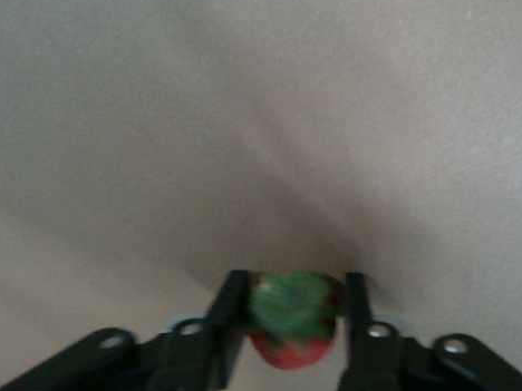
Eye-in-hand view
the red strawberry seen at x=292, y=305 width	27 millimetres
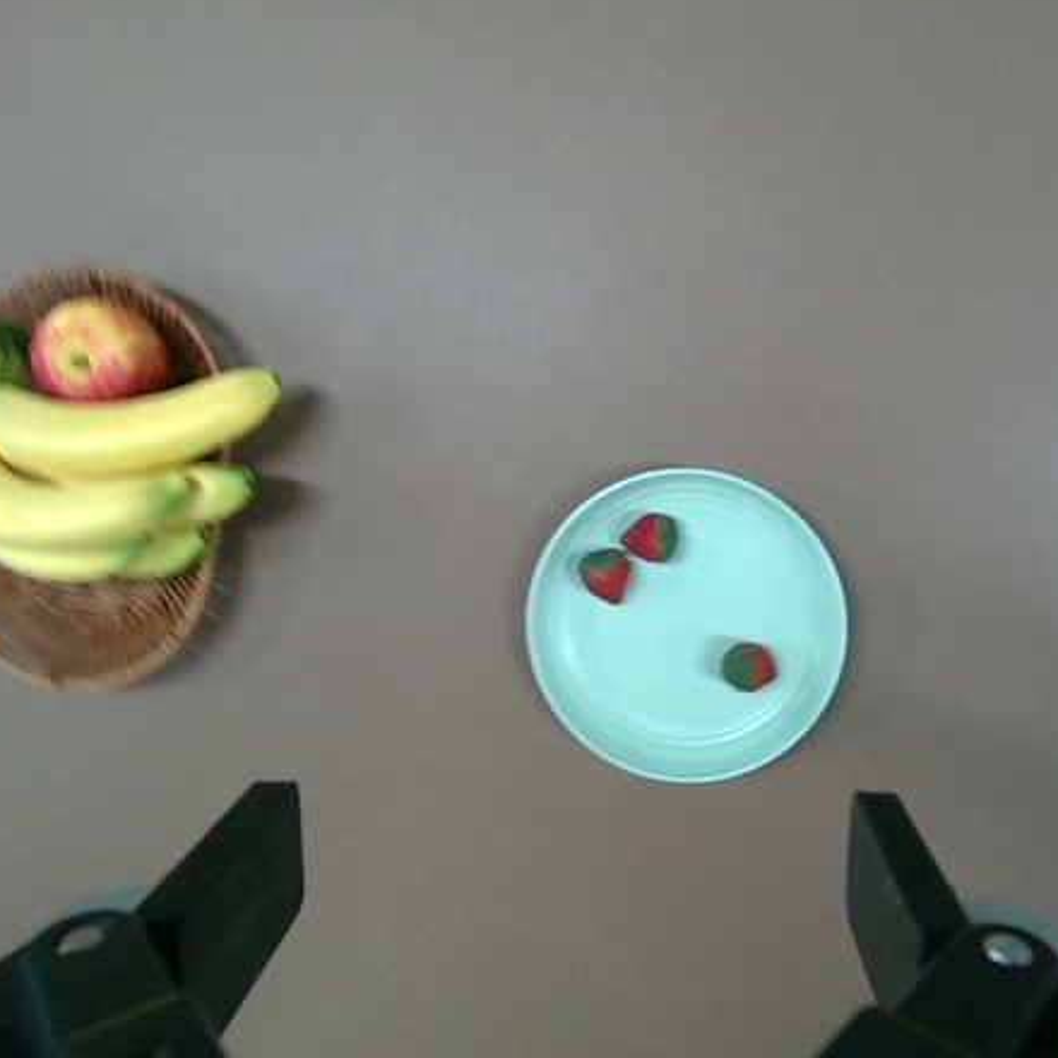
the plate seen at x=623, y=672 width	201 millimetres
